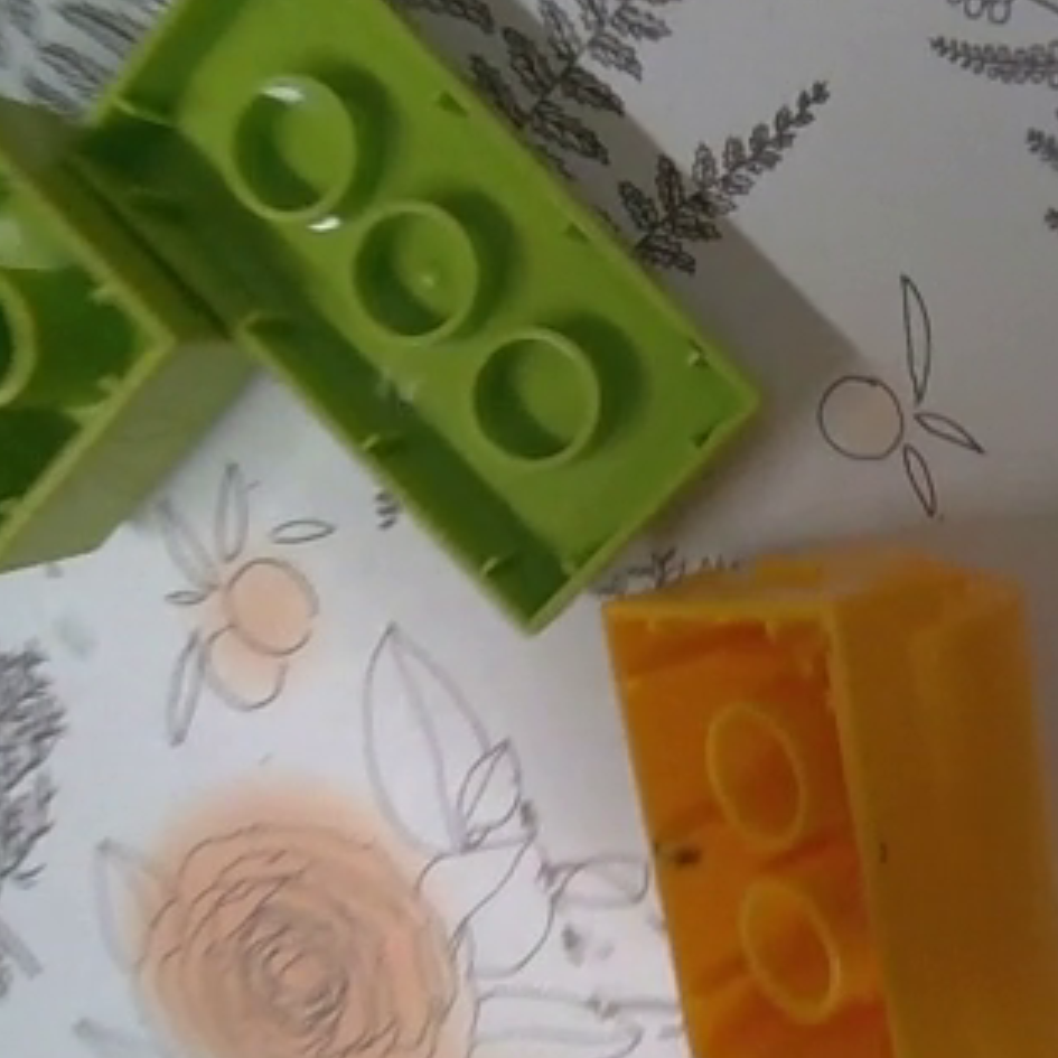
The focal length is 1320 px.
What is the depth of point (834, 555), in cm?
12.9
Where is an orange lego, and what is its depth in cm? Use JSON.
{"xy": [918, 945], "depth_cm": 10.3}
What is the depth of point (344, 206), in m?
0.121
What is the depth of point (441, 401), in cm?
12.7
